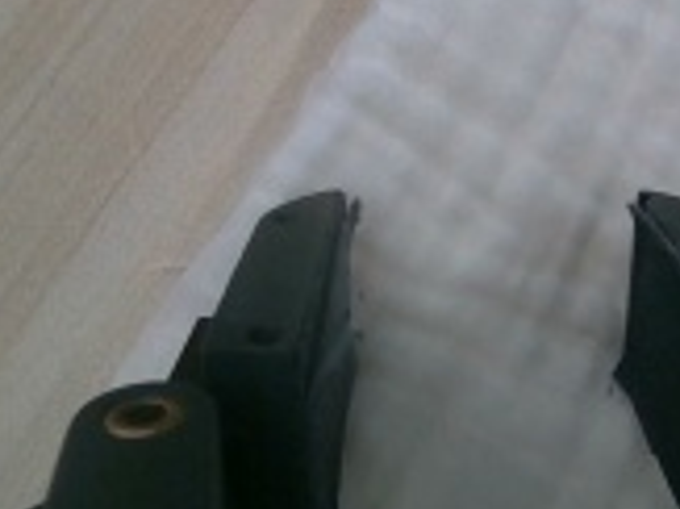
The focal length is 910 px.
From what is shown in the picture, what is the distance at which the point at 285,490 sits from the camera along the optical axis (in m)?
0.074

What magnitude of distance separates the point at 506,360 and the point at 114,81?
0.217 ft

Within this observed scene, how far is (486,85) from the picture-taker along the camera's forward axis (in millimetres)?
126

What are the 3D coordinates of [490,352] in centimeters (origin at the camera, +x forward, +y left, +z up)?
(11.5, -1.9, -1.2)

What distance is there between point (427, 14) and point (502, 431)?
0.198 ft

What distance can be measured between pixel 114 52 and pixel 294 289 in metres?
0.065

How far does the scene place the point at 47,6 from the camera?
0.435 feet

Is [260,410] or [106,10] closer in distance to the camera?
[260,410]

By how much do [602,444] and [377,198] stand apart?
1.68 inches

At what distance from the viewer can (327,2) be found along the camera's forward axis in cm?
13.2

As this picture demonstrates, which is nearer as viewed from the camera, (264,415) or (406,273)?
(264,415)

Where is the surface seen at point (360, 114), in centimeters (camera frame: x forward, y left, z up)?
(12.6, -0.3, 2.0)

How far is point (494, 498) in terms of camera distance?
109 millimetres

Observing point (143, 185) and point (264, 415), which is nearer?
point (264, 415)

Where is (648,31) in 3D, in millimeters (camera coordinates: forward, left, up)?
(129, -45, 33)

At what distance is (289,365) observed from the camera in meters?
0.071

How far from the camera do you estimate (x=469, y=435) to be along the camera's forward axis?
0.112 meters

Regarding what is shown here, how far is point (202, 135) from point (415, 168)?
1.16 inches

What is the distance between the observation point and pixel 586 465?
11.0 centimetres

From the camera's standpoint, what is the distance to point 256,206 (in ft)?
0.400

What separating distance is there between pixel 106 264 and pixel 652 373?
0.228 ft
